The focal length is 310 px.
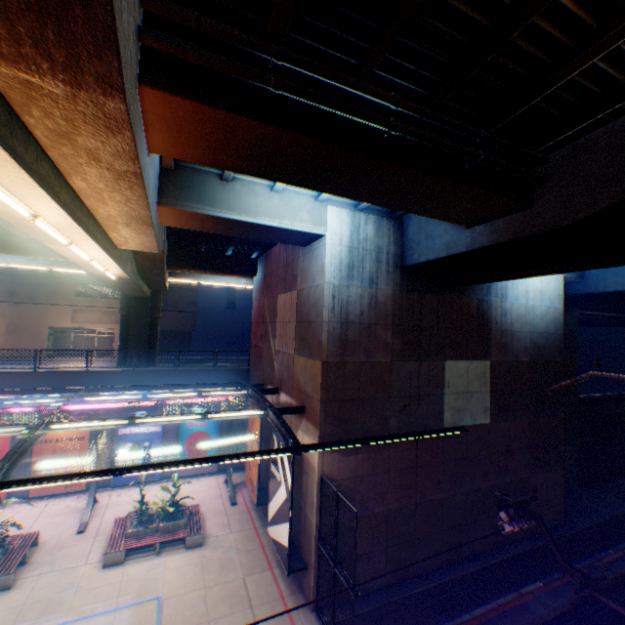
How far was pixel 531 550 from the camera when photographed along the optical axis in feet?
49.6

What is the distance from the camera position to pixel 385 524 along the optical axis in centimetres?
1273

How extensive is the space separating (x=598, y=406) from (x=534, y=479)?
11386 millimetres

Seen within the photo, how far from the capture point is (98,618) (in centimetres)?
1073

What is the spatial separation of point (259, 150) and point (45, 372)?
19533 millimetres

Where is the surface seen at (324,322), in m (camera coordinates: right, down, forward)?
(0.47, 0.39, 11.92)

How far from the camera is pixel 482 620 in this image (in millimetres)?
11289

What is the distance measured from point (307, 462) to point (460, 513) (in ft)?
26.1

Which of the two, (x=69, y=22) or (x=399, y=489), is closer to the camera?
(x=69, y=22)

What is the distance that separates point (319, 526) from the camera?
37.7 ft

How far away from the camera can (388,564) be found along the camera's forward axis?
12727 mm

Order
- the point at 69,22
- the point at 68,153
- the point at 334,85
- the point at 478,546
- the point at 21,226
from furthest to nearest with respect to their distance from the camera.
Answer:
1. the point at 478,546
2. the point at 21,226
3. the point at 334,85
4. the point at 68,153
5. the point at 69,22

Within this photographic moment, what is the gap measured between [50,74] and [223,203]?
276 inches

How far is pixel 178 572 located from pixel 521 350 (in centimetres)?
1907

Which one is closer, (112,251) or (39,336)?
(112,251)

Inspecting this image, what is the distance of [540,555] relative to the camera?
1480 centimetres

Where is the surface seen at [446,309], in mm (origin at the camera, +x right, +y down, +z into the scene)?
(6207, -158, 14445)

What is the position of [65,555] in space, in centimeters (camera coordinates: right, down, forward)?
(-1070, 1053, 1355)

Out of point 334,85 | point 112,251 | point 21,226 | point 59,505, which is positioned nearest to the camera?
point 334,85

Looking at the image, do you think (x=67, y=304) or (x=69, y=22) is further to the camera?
(x=67, y=304)

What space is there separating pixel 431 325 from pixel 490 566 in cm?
1105

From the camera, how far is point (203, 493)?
18922 mm

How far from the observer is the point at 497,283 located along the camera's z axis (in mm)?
15891
